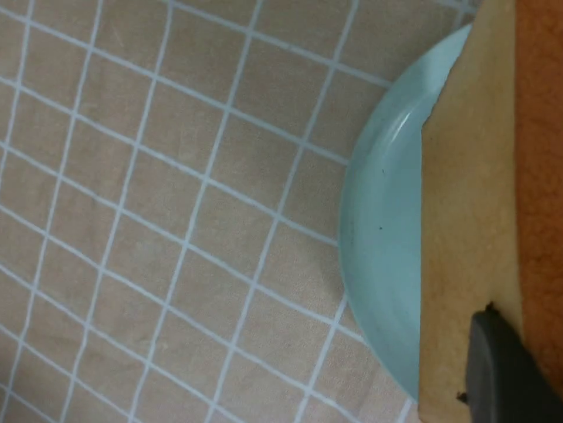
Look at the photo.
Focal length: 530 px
Q: Need depth of the spot at pixel 84,40 from the camera.
a. 11 centimetres
b. 15 centimetres
c. 31 centimetres
d. 22 centimetres
A: c
Q: What's the straight distance from the spot at pixel 307,311 over to the spot at pixel 140,67?
a. 24 centimetres
b. 16 centimetres
c. 11 centimetres
d. 36 centimetres
A: b
Q: camera to the spot at pixel 288,232 distance pls
a. 27 centimetres
b. 126 centimetres
c. 12 centimetres
d. 58 centimetres
A: a
